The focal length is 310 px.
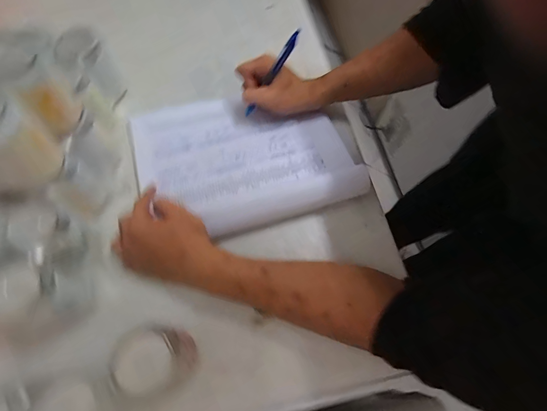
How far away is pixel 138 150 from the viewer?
1.420 ft

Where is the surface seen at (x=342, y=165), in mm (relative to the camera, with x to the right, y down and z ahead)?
(97, -56, 431)

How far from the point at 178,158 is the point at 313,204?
0.660ft

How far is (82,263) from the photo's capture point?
0.348 m

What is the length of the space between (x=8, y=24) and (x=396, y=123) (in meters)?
1.289

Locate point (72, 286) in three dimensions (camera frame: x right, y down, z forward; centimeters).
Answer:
(-22.1, 8.8, 33.8)

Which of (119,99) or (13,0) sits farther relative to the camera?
(13,0)

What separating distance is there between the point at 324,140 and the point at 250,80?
13.7cm

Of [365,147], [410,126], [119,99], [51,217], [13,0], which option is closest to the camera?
[51,217]

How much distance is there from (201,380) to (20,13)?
2.952 ft

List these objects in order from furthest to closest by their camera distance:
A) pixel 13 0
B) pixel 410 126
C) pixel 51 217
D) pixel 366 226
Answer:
pixel 410 126 → pixel 13 0 → pixel 366 226 → pixel 51 217

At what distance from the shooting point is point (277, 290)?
32.2 centimetres

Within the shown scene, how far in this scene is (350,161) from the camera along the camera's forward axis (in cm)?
43.3

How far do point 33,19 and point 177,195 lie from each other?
2.326 feet

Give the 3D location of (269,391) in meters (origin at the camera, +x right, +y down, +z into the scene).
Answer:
(-0.004, 0.207, 0.343)

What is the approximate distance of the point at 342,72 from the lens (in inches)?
17.65

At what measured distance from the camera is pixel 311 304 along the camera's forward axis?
317 mm

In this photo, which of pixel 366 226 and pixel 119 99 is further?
pixel 119 99

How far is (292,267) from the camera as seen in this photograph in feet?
1.128

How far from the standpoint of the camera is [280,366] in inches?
13.94

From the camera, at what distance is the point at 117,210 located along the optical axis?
0.417 m

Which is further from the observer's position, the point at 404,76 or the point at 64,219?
the point at 404,76

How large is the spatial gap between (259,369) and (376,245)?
0.218m
